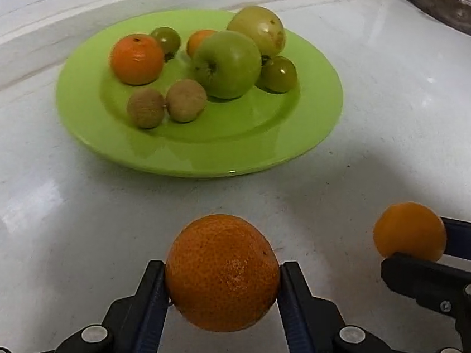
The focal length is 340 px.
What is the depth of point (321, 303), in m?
0.09
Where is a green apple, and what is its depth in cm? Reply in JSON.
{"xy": [227, 57], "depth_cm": 22.1}
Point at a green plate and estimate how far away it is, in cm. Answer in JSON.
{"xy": [253, 133], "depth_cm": 22.4}
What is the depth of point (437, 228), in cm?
13.3
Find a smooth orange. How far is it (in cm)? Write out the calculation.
Location: (221, 269)
Edges: (180, 232), (263, 315)
Span in the image = √((263 − 180)² + (315 − 232)²) = 117 px
True span ≈ 3.8 cm
Distance = focal length × true span / span in the image = 340 × 3.8 / 117 = 11.0 cm
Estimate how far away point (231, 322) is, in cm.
10.2
